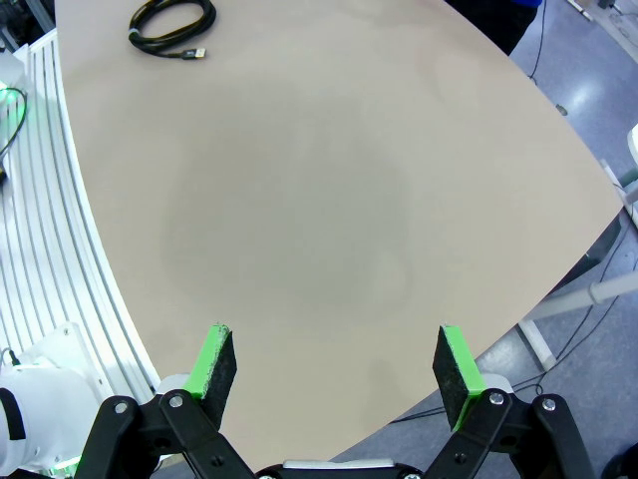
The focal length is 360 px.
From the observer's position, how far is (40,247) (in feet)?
1.611

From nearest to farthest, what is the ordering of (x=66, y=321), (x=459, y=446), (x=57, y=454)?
(x=459, y=446)
(x=57, y=454)
(x=66, y=321)

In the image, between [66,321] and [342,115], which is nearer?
[342,115]

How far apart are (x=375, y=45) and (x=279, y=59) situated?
13.0 centimetres

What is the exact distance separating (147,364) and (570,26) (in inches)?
117.74

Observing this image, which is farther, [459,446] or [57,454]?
[57,454]

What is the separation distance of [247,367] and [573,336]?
1.414 m

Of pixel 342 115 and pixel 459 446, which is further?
pixel 342 115

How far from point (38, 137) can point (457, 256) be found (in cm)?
77.5

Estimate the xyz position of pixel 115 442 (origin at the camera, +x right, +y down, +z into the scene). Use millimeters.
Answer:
(-49, 47, 69)

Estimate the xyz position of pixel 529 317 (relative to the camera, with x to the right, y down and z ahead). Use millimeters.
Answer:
(747, 249, 1133)

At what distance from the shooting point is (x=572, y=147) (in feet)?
1.309

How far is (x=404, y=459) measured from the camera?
43.03 inches

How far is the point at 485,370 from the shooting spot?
1.154 m

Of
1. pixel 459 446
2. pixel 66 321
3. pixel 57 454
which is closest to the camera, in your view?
pixel 459 446

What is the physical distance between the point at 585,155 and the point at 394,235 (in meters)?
0.318

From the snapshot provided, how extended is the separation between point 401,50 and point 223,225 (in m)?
0.326

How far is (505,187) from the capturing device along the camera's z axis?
37.5cm

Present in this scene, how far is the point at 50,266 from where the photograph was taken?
18.99 inches

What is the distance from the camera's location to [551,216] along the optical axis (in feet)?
1.203

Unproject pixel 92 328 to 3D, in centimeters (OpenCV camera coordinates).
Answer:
(-33.4, 11.9, 45.6)

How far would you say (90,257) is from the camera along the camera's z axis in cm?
48.8

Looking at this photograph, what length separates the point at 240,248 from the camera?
346 mm
